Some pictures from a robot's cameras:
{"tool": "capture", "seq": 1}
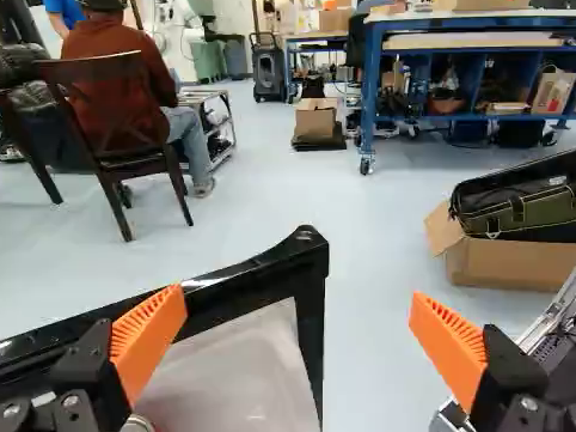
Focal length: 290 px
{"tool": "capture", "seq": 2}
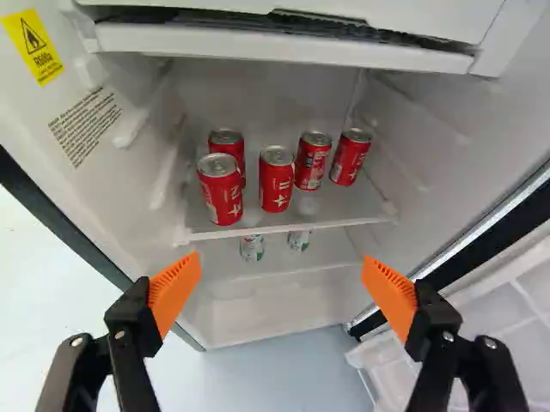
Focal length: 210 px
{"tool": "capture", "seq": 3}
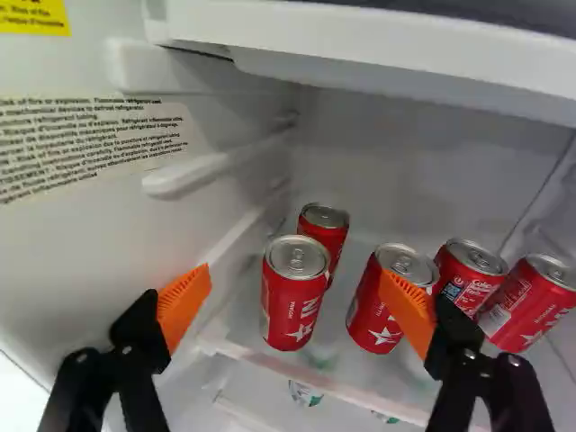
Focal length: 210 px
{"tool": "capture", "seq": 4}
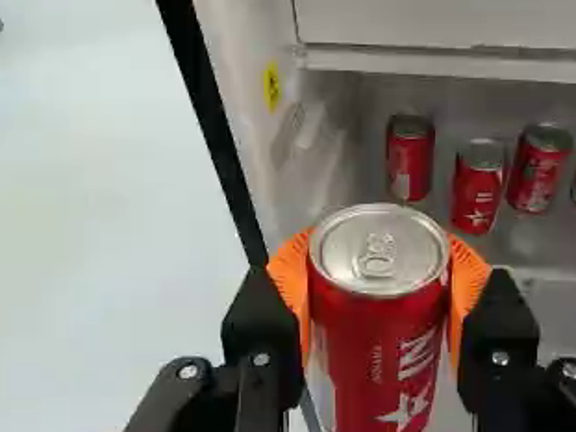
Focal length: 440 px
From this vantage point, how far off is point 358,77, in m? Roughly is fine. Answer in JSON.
{"answer_m": 0.6}

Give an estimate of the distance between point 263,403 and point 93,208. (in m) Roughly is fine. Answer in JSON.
{"answer_m": 1.2}

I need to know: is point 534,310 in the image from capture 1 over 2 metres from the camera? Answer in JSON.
{"answer": false}

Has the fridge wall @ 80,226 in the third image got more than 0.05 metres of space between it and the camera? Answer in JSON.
{"answer": true}

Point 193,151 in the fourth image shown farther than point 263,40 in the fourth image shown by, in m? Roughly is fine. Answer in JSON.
{"answer_m": 1.1}

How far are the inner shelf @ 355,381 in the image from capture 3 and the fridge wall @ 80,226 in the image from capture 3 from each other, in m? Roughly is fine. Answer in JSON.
{"answer_m": 0.2}

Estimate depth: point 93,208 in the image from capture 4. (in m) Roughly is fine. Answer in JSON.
{"answer_m": 1.3}

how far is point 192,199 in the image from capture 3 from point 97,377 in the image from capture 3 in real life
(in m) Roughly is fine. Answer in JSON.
{"answer_m": 0.1}

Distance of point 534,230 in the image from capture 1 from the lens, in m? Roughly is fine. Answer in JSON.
{"answer_m": 1.0}

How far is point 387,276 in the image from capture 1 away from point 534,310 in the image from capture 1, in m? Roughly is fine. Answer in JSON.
{"answer_m": 0.6}

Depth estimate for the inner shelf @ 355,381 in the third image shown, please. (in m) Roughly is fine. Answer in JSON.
{"answer_m": 0.2}

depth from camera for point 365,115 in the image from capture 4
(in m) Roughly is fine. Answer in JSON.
{"answer_m": 0.6}

